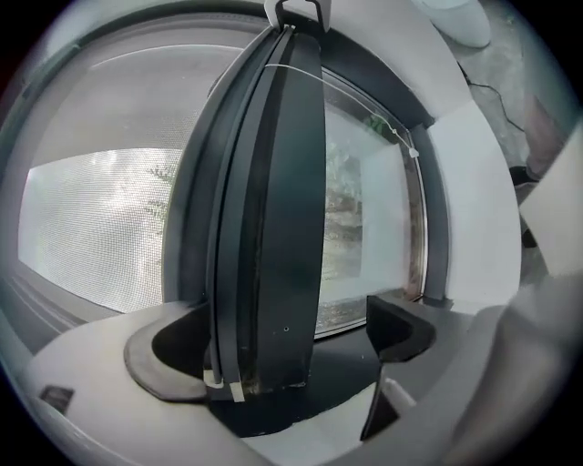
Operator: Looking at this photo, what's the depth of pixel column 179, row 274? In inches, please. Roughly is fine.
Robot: ~3 in.
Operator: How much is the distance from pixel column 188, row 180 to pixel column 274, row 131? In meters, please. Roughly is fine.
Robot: ~0.09 m.
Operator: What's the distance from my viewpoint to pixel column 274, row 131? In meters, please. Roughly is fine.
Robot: ~0.12 m.
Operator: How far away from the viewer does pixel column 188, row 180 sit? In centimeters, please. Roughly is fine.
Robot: ~9 cm.
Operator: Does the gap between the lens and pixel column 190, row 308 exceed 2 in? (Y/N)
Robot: Y.
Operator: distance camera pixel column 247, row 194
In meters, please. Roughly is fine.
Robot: ~0.10 m.
